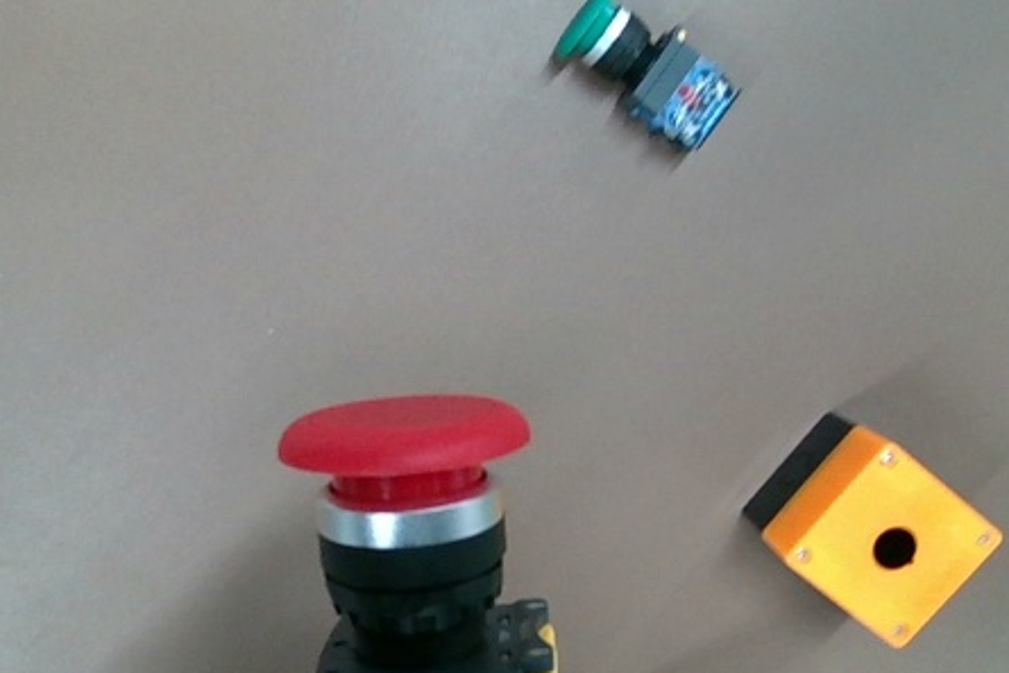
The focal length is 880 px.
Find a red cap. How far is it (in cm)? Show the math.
Position in the image: (407, 436)
Edges: (287, 462), (524, 443)
Span in pixels = √((524 - 287)² + (462 - 443)²) = 238 px
True span ≈ 3.8 cm
Distance = focal length · true span / span in pixels = 880 · 3.8 / 238 = 14.1 cm
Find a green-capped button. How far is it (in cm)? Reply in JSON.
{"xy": [633, 46], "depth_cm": 38.3}
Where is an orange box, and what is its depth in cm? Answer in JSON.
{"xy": [876, 526], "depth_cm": 39.9}
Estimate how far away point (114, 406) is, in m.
0.432
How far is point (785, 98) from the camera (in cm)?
41.5
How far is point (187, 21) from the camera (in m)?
0.394
